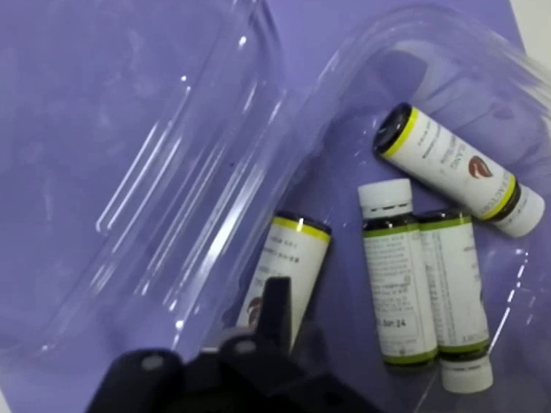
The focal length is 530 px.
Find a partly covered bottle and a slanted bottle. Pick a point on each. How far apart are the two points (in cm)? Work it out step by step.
Partly covered bottle: at (287, 258), depth ≈ 20.3 cm
Slanted bottle: at (450, 164), depth ≈ 21.7 cm
Gap across the image ≈ 7.5 cm
Depth gap = 21.7 - 20.3 = 1.4 cm
Distance = √(gap across the image² + depth gap²) = √(7.5² + 1.4²) = 7.6 cm
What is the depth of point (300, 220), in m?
0.20
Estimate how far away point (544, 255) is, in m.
0.26
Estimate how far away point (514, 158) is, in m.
0.25
